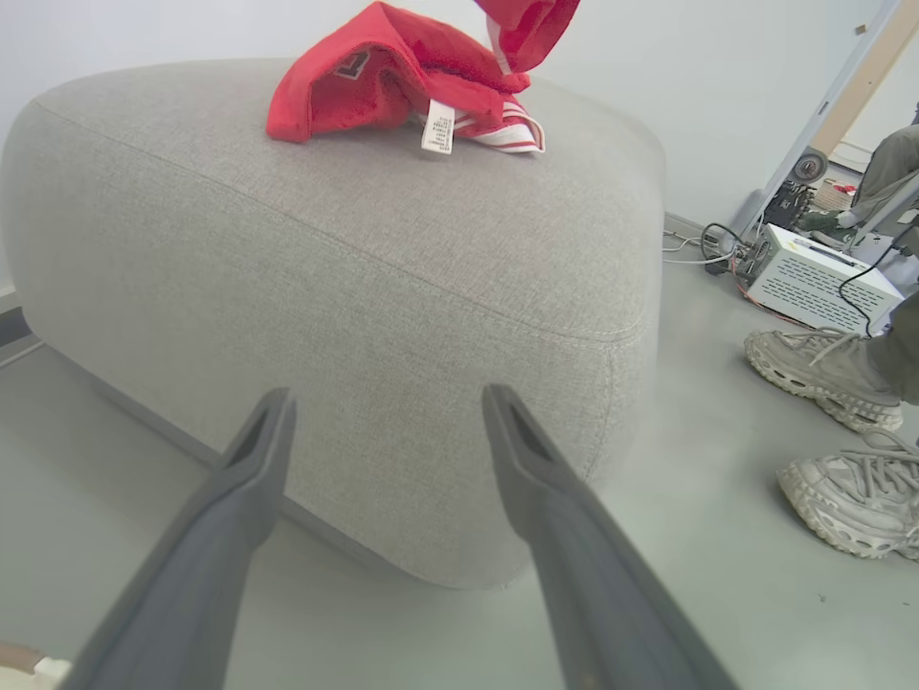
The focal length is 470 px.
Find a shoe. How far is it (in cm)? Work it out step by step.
Location: (816, 365)
Edges: (813, 399), (850, 334)
Size in pixels = sqrt((850 - 813)^2 + (399 - 334)^2) = 75 px
Real size: about 13.9 cm
Depth = focal length * real size / size in pixels = 470 * 13.9 / 75 = 87.1 cm
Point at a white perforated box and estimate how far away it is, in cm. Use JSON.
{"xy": [799, 269], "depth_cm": 114.2}
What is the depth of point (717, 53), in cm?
121.6
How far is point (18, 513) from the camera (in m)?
0.443
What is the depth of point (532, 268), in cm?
28.9
